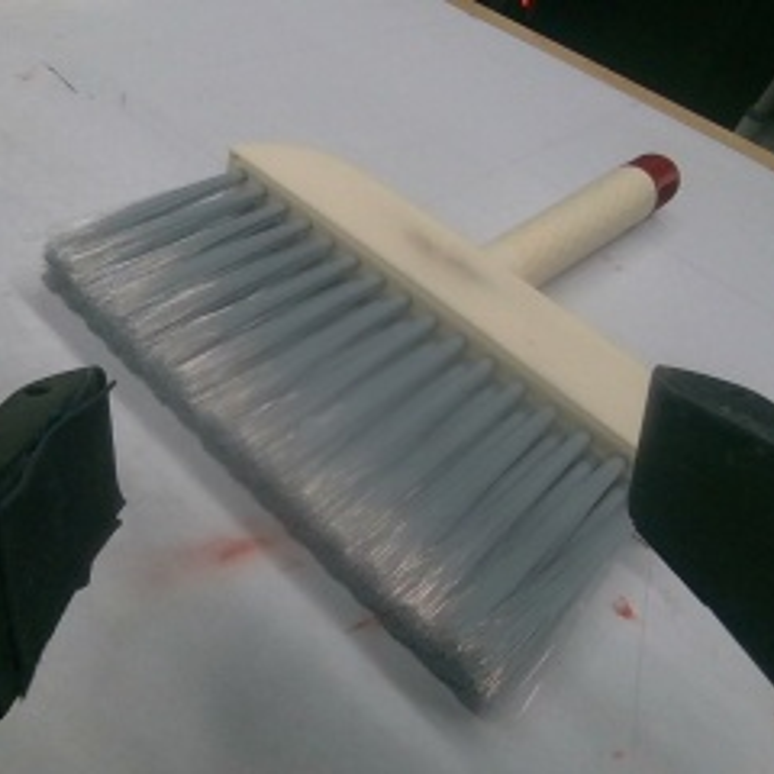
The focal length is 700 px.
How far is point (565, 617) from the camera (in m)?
0.140
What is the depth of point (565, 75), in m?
0.399
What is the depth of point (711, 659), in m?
0.154
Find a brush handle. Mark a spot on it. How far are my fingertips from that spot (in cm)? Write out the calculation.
Where the fingertips would meet: pixel (372, 440), depth ≈ 11.2 cm
Brush handle: pixel (617, 201), depth ≈ 25.5 cm
Forward = object depth − fingertip depth = 25.5 − 11.2 = 14.3 cm
Right of the fingertips ≈ 10.1 cm
Down from the fingertips ≈ -7.7 cm
Straight-line distance = √(forward² + right² + down²) = √(14.3² + 10.1² + (-7.7)²) = 19.1 cm
